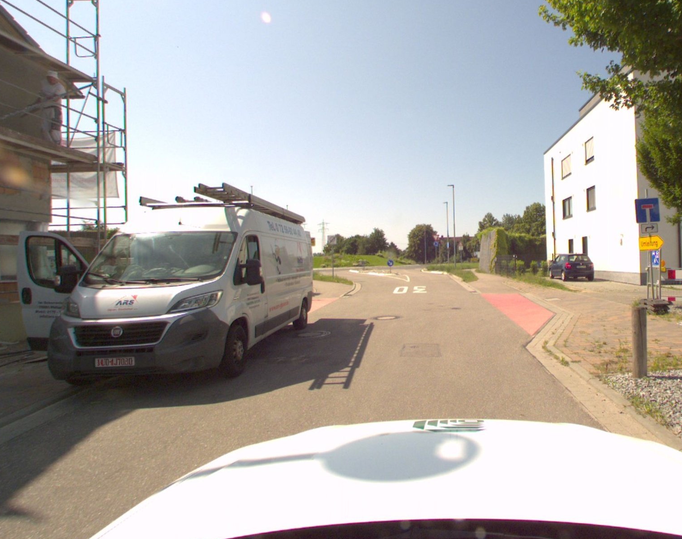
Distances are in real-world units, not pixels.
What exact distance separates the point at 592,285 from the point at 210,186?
1703 centimetres

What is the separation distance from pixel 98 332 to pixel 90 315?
0.82 ft

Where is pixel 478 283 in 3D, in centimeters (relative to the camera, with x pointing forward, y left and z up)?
(2360, -782, -77)

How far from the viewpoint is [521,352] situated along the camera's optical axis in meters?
6.46

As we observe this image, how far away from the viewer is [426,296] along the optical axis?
16505mm

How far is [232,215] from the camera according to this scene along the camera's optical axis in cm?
720

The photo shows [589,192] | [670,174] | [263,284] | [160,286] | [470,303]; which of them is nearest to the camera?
[160,286]

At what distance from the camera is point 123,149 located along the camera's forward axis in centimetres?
1305

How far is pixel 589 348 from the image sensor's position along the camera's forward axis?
6194mm

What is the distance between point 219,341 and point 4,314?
309 inches

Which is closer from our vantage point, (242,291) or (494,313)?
(242,291)

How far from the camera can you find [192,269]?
6.24 meters

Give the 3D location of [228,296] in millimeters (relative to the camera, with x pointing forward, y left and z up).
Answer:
(6190, 1361, -338)

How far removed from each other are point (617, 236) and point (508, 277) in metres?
8.66

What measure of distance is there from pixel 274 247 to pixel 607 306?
29.6ft

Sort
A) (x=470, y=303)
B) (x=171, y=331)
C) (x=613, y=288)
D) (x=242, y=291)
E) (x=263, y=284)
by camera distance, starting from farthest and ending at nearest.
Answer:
(x=613, y=288) > (x=470, y=303) > (x=263, y=284) > (x=242, y=291) > (x=171, y=331)

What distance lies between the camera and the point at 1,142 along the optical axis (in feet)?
35.3

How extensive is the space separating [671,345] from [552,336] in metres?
2.09

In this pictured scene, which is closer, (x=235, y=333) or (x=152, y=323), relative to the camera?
(x=152, y=323)

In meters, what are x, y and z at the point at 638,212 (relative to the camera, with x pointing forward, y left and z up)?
(9.25, -7.19, 1.34)

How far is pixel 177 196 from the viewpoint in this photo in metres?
8.41

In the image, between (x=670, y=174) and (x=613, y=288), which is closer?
(x=670, y=174)

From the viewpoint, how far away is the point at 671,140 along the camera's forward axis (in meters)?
3.84
